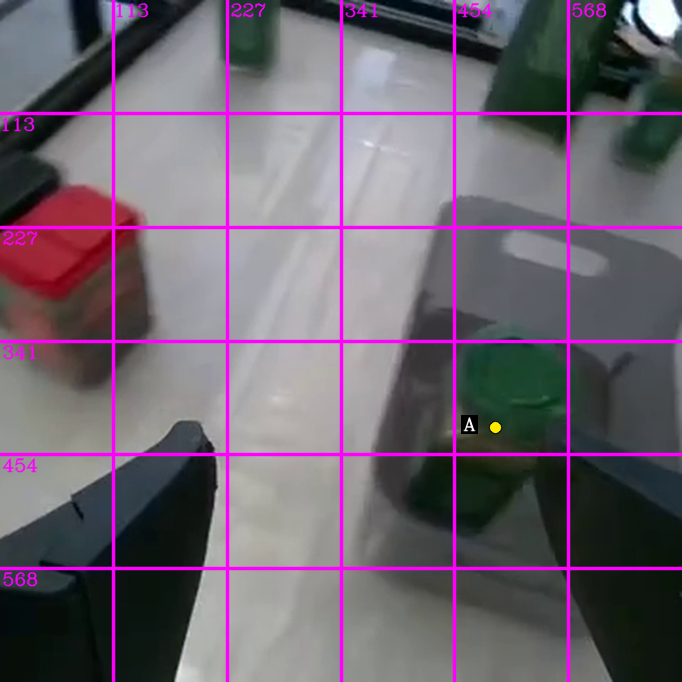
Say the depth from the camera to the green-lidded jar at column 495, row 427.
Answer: 8.7 in.
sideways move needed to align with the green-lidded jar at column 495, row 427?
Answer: Right: 2.1 in.
